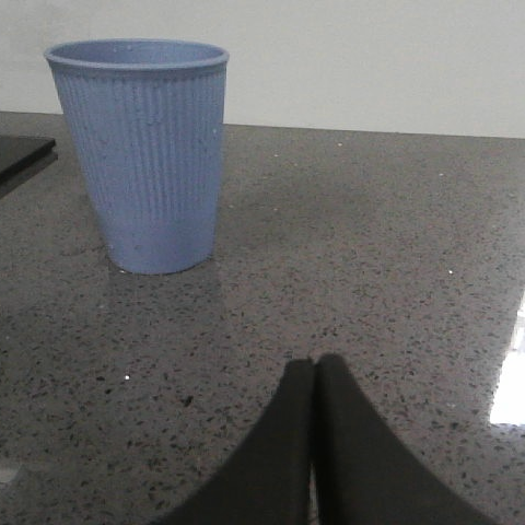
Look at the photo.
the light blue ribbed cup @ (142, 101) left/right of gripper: Left
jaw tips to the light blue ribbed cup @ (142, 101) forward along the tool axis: 13.7 cm
